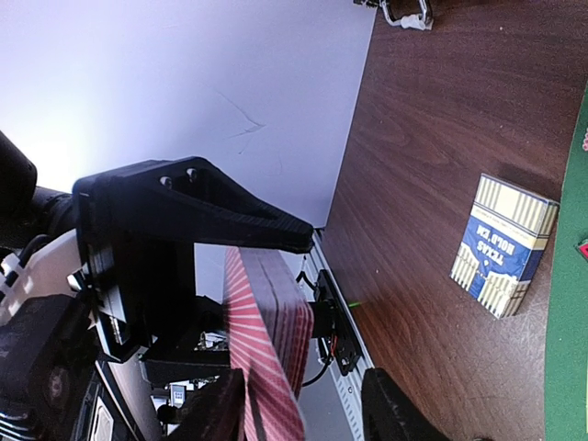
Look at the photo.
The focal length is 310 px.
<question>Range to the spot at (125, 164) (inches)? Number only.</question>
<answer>20.4</answer>
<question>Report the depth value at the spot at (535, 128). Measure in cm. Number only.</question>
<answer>17.7</answer>
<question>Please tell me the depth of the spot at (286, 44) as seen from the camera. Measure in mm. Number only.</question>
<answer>463</answer>
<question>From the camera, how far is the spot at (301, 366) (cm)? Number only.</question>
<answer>8.8</answer>
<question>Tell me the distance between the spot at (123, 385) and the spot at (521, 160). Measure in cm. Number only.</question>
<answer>513.0</answer>
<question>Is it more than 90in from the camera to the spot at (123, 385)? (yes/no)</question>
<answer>Yes</answer>
